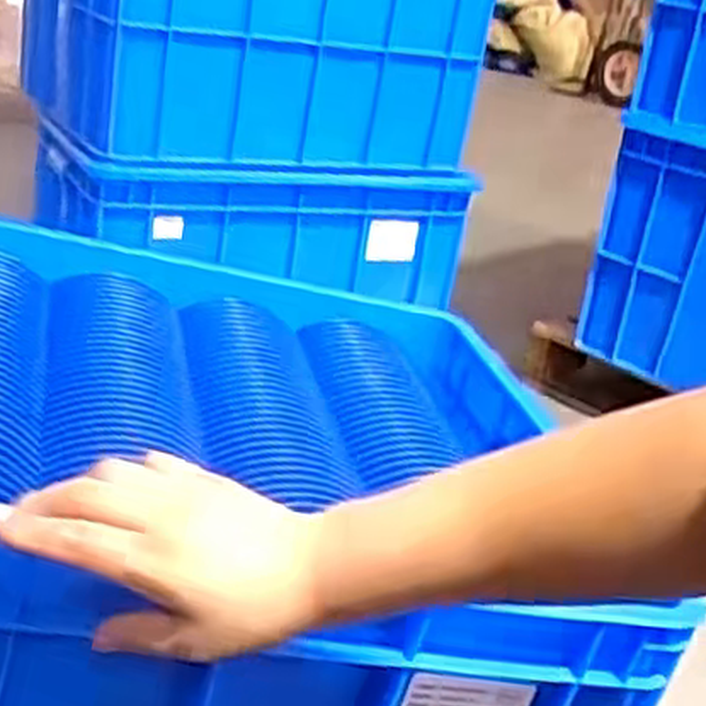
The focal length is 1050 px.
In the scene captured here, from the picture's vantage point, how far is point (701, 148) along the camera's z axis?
1577 millimetres

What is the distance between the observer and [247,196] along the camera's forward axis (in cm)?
141.6

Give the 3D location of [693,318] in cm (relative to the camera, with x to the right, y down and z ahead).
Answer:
(51.8, -5.3, 163.4)

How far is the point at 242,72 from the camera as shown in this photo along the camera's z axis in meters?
1.35

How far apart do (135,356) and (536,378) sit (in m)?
1.03

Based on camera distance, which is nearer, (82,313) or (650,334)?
(82,313)

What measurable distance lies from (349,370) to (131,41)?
0.55 metres

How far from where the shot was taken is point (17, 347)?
915mm

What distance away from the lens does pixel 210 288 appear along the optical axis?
94.5 cm

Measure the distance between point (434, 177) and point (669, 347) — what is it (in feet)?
1.54

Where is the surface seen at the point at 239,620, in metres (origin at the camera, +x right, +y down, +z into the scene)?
(-0.051, 0.119, 0.467)

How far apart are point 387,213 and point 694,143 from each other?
1.587 feet

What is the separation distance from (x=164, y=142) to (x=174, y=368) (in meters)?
0.48

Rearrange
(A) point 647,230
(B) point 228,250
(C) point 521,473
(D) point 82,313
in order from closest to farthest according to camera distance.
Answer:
(C) point 521,473 < (D) point 82,313 < (B) point 228,250 < (A) point 647,230

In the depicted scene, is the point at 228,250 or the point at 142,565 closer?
the point at 142,565

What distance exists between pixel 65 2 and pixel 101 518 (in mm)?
1110

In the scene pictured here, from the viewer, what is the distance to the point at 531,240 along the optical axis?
2.71m

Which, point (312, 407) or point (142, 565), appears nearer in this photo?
point (142, 565)

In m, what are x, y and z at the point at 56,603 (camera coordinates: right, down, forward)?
(-0.153, 0.129, 0.535)

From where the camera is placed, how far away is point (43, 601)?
534mm

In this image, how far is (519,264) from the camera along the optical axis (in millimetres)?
2699

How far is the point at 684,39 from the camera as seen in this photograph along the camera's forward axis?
153.7 centimetres

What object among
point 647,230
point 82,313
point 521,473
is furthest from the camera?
point 647,230
